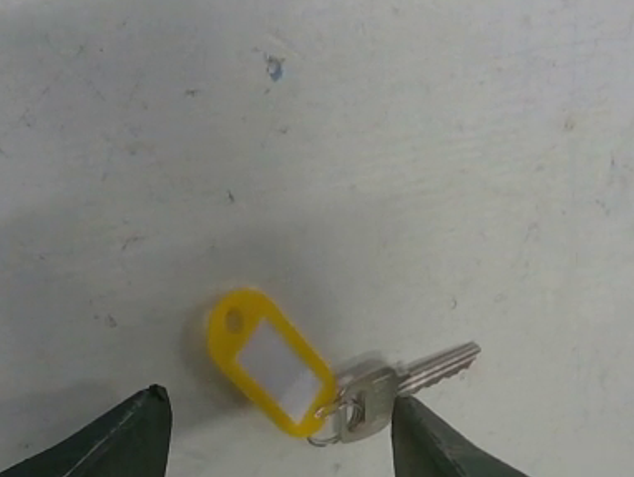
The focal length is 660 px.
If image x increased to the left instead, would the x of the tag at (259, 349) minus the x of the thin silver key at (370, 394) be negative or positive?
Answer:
Positive
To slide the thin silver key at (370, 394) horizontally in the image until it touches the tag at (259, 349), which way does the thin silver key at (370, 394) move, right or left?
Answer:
Left
